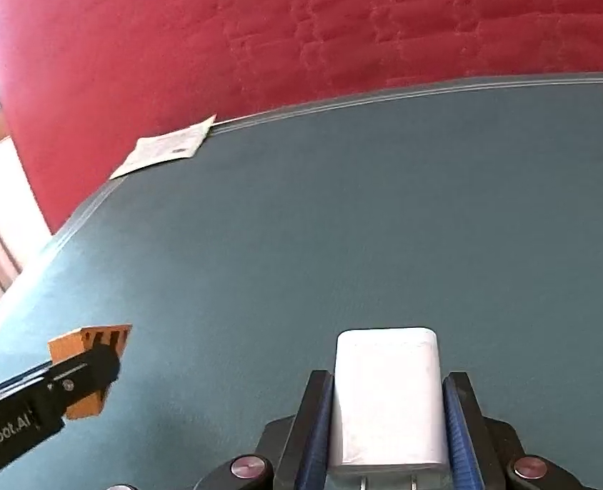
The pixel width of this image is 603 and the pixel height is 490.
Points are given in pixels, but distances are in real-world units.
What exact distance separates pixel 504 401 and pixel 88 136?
0.799 m

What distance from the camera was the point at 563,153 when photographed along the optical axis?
0.968 ft

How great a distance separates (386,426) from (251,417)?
0.115 m

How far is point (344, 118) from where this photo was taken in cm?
47.7

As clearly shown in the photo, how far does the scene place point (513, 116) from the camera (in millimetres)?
368

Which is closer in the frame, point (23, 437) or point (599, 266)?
point (23, 437)

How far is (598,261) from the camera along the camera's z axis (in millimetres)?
200

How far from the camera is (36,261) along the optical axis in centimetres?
46.0

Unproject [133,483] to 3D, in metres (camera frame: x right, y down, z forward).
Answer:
(-0.088, 0.113, 0.183)

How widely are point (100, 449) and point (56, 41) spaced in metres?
0.735

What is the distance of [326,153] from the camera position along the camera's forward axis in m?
0.415

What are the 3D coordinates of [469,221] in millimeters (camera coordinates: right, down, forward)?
(105, -16, 265)

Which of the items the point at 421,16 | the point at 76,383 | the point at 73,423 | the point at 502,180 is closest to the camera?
the point at 76,383

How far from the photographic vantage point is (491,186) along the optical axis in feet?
0.946

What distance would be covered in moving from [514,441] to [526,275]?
0.509 ft

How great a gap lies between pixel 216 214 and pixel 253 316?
0.151 m

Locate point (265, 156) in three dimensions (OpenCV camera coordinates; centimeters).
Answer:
(-3.9, -9.2, 45.5)

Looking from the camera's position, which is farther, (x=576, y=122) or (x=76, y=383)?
(x=576, y=122)

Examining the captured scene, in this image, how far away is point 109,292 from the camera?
0.339 meters

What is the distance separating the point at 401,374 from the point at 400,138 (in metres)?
0.321

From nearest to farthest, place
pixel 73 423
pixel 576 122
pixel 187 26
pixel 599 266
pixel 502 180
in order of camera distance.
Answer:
1. pixel 599 266
2. pixel 73 423
3. pixel 502 180
4. pixel 576 122
5. pixel 187 26

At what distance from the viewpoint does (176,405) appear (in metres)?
0.218
